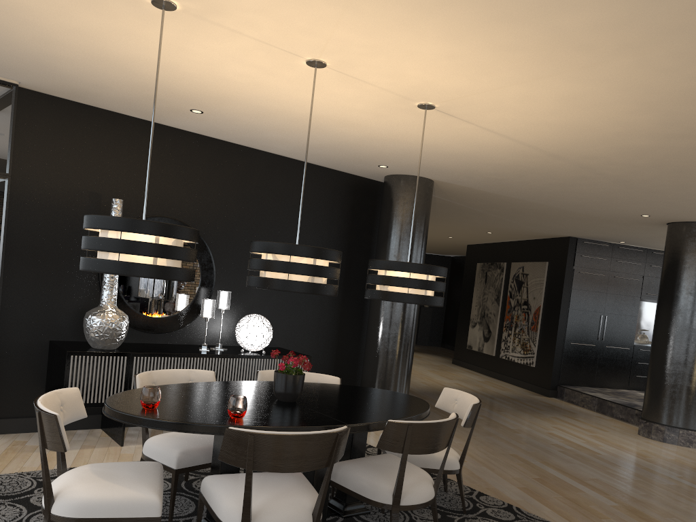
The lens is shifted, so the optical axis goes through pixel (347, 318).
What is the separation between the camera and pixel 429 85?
3.62 m

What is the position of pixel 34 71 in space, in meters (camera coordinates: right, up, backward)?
(-2.21, 1.73, -4.22)

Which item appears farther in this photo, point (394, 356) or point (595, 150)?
point (394, 356)

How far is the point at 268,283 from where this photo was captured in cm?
327

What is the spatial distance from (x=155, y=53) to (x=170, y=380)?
2.03m

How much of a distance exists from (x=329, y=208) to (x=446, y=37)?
12.1 ft

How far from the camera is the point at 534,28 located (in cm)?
273

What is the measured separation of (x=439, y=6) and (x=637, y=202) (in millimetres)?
4738

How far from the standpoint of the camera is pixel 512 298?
11523 millimetres

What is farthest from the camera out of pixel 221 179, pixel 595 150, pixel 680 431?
pixel 680 431

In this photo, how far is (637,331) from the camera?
11.4m

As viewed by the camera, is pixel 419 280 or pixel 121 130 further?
pixel 121 130

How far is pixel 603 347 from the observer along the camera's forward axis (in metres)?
10.4

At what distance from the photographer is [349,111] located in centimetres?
432

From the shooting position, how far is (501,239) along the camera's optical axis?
1175cm

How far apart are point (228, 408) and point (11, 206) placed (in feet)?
9.74

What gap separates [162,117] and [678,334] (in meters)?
6.37

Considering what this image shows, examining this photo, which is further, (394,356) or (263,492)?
(394,356)

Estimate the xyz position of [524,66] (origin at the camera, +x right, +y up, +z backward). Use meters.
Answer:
(0.93, 1.33, -3.16)

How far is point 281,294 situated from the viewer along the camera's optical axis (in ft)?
20.6

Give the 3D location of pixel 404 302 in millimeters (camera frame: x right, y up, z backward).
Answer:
(356, 104, -3804)

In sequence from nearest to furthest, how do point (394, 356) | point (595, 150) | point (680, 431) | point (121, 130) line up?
1. point (595, 150)
2. point (121, 130)
3. point (394, 356)
4. point (680, 431)

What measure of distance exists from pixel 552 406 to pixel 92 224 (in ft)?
26.2
